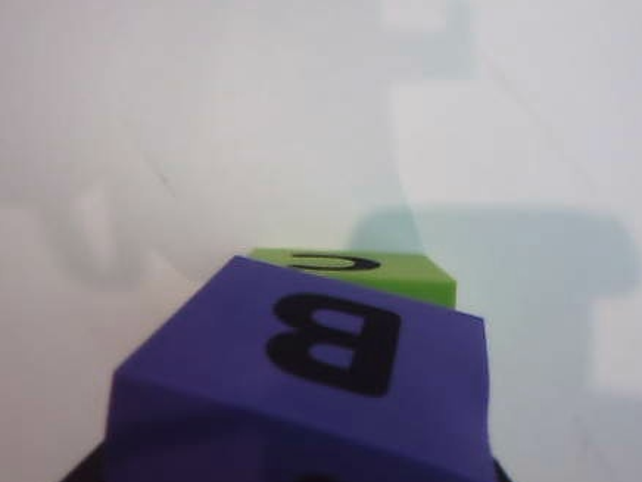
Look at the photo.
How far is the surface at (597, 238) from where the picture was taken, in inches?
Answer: 7.7 inches
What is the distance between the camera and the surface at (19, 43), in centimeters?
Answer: 19.6 centimeters
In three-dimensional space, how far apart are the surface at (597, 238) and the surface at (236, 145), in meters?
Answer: 0.110 meters
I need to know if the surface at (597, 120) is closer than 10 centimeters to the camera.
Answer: No
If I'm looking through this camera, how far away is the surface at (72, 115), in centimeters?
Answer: 19.7 centimeters
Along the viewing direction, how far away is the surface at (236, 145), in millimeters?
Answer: 197 millimeters
